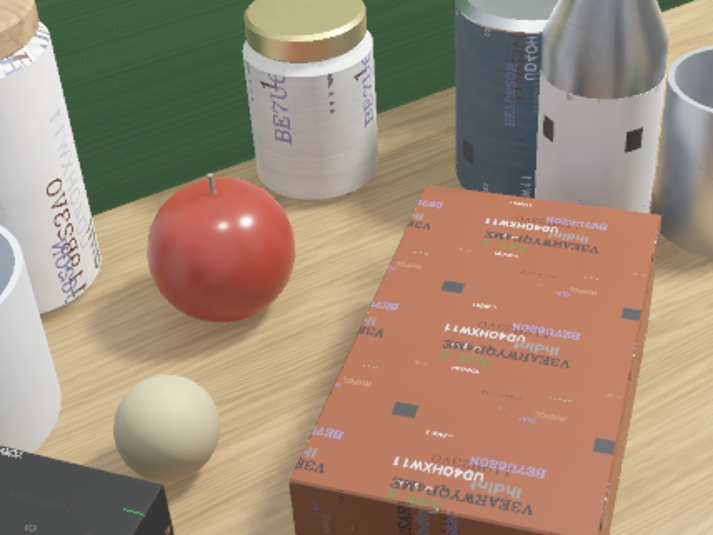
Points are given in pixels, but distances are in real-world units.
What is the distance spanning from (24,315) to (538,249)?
21.2 centimetres

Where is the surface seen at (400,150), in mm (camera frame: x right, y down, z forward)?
(25, -66, 681)

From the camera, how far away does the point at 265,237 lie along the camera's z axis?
1.767ft

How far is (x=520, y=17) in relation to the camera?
56.4 cm

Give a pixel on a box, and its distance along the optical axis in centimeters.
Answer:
(483, 419), 42.6 centimeters

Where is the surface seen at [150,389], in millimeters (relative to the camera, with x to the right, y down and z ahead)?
(-81, 48, 476)

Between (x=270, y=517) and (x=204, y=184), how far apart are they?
161 millimetres

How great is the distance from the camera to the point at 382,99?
1.074 m

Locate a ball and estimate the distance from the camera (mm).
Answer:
[167, 427], 468 mm

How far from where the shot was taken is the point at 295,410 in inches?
20.58

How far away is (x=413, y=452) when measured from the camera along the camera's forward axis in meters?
0.415

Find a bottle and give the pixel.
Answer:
(603, 72)

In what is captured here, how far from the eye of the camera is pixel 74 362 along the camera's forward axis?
1.821 feet

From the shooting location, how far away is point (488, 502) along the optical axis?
396 mm

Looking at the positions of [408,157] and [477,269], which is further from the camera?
[408,157]

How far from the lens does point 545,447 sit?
414 millimetres

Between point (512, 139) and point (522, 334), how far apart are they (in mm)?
164

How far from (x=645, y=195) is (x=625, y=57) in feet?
0.263
